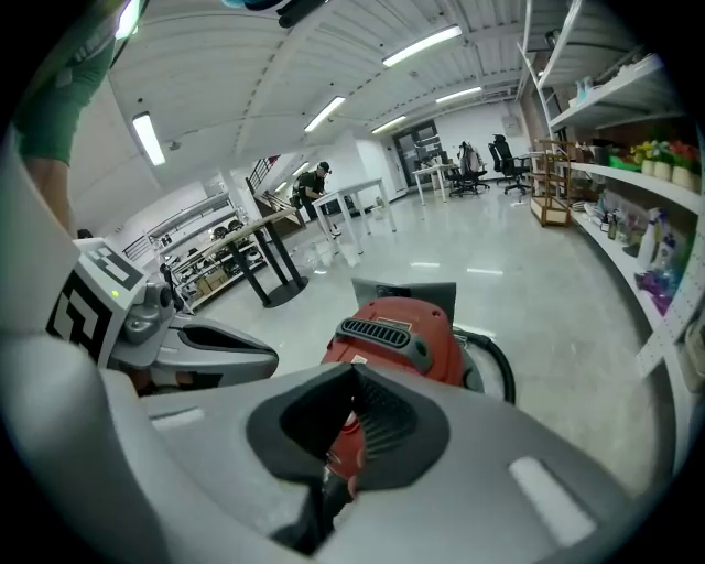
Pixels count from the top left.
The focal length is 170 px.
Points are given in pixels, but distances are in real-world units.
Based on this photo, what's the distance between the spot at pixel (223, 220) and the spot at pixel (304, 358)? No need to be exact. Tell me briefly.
About 3.7 metres.
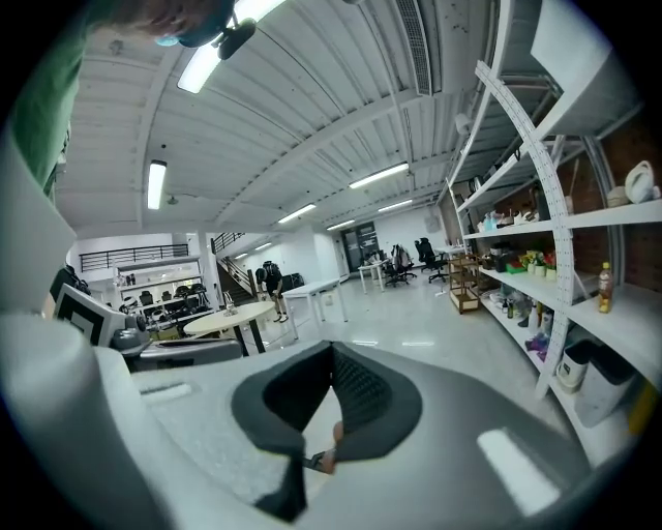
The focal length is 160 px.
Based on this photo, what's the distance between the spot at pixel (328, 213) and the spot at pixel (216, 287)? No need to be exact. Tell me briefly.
About 4.7 metres.
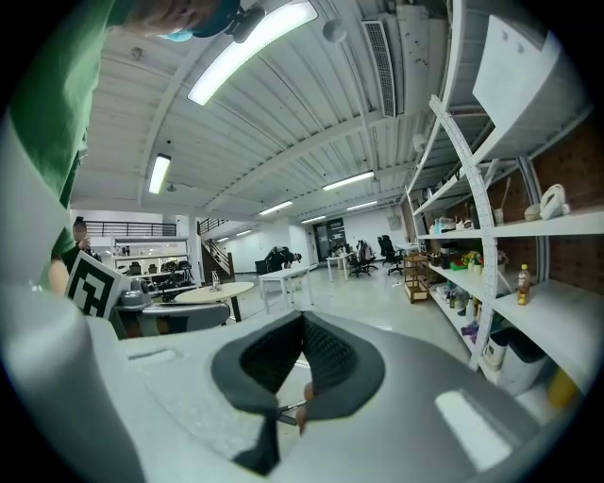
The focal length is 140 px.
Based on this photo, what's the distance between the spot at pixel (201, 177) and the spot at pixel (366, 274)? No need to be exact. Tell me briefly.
About 5.3 metres.
